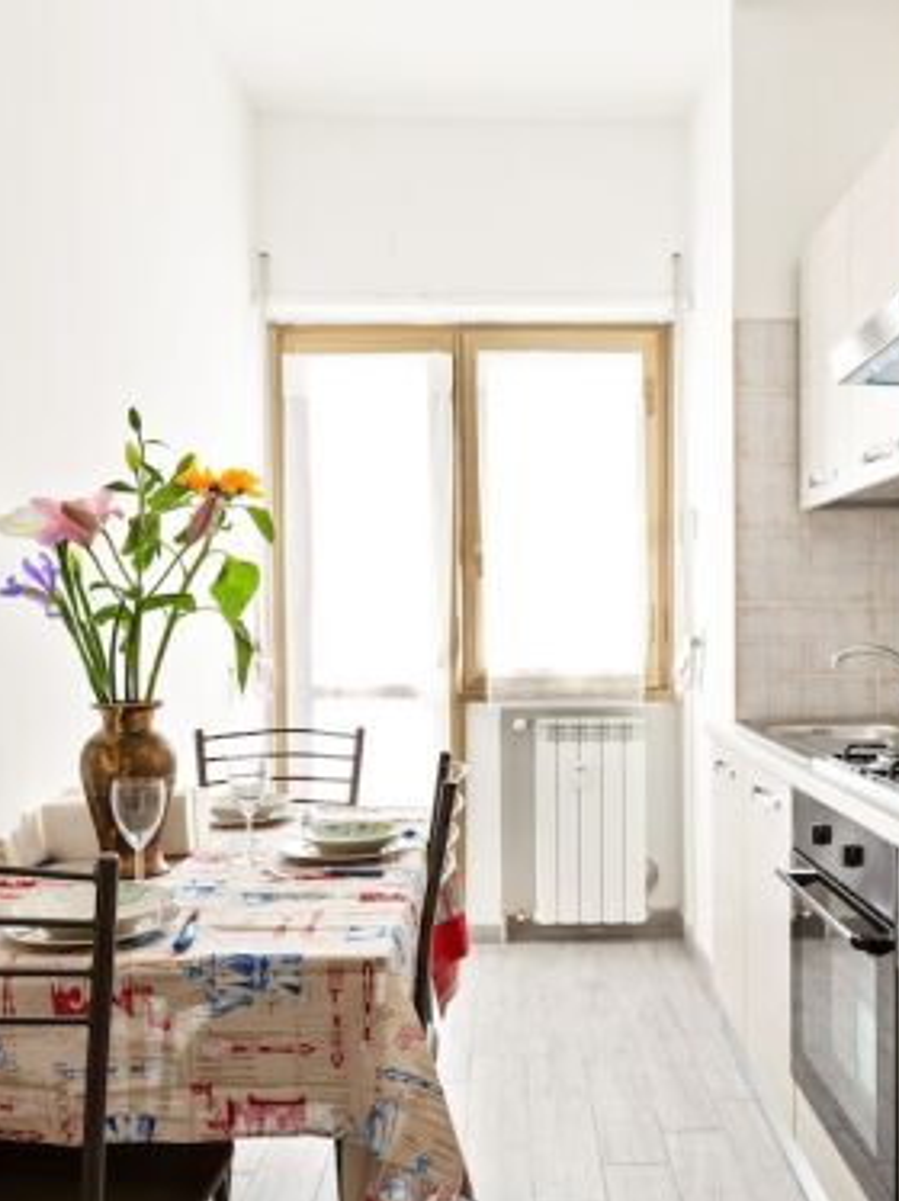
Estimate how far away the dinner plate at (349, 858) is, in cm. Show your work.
Edges: (279, 855), (412, 850)
Physical size: about 22.9 cm
Apparent size = sqrt((412 - 279)^2 + (855 - 850)^2) = 133 px
Focal length: about 1140 px
Depth = focal length * physical size / apparent size = 1140 * 22.9 / 133 = 196.3 cm
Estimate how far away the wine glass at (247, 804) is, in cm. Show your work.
Edges: (230, 774), (253, 850)
Physical size: about 14.9 cm
Apparent size = sqrt((253 - 230)^2 + (850 - 774)^2) = 79 px
Depth = focal length * physical size / apparent size = 1140 * 14.9 / 79 = 215.0 cm
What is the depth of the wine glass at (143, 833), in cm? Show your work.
Edges: (140, 776), (137, 879)
Physical size: about 16.1 cm
Apparent size = sqrt((140 - 137)^2 + (879 - 776)^2) = 103 px
Depth = focal length * physical size / apparent size = 1140 * 16.1 / 103 = 178.2 cm
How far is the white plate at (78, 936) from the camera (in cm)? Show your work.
Edges: (18, 947), (176, 905)
Physical size: about 20.9 cm
Apparent size = sqrt((176 - 18)^2 + (947 - 905)^2) = 163 px
Depth = focal length * physical size / apparent size = 1140 * 20.9 / 163 = 146.2 cm
